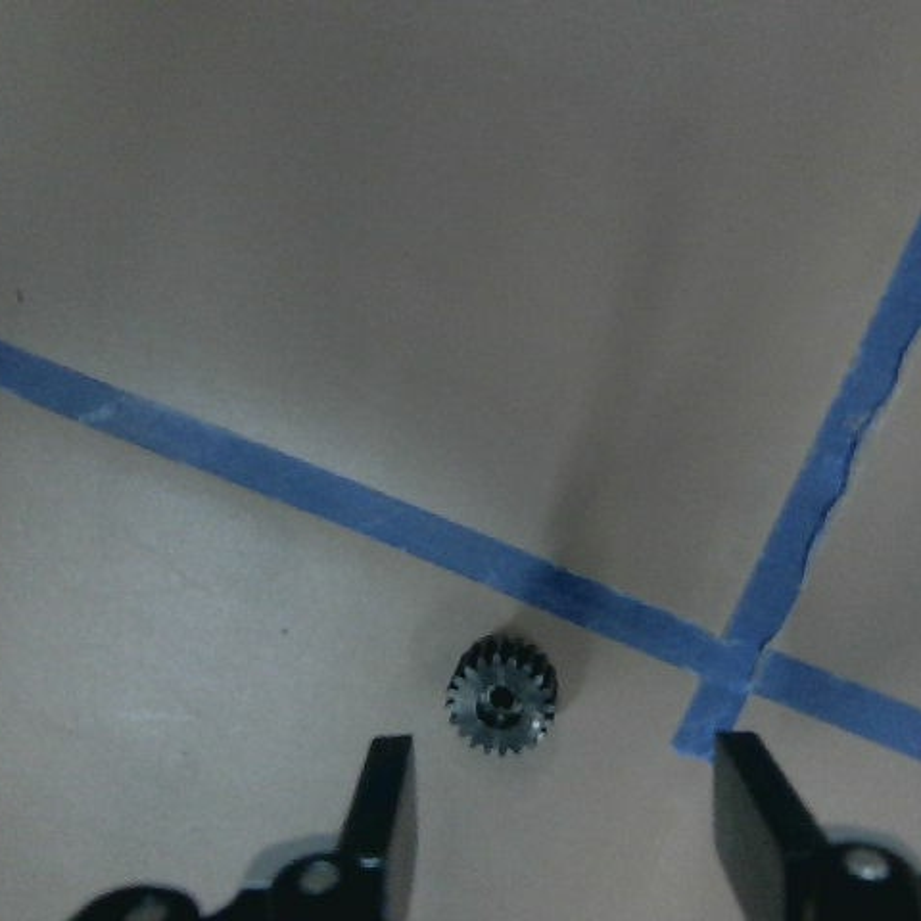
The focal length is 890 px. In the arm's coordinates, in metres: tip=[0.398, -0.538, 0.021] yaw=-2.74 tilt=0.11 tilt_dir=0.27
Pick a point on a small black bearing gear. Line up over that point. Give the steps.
Small black bearing gear: at (497, 697)
Going straight down, the gripper lands at: (567, 725)
Error right in the picture ≈ -0.014 m
Error up in the picture ≈ 0.008 m
Picture right, in the arm's axes = (cos(yaw), sin(yaw)) = (cos(-2.74), sin(-2.74)) = (-0.920, -0.391)
Picture up, in the arm's axes = (-sin(yaw), cos(yaw)) = (0.391, -0.920)
Move = error right * picture right + error up * picture up = -0.014 * (-0.920, -0.391) + 0.008 * (0.391, -0.920) = (0.016, -0.002) m
New position = tip + move = (0.398, -0.538) + (0.016, -0.002) = (0.414, -0.540) m
Length of the move = sqrt(0.016^2 + (-0.002)^2) = 0.016 m
Lined up to begin with (within 0.02 m)? 0.016 < 0.02, so yes
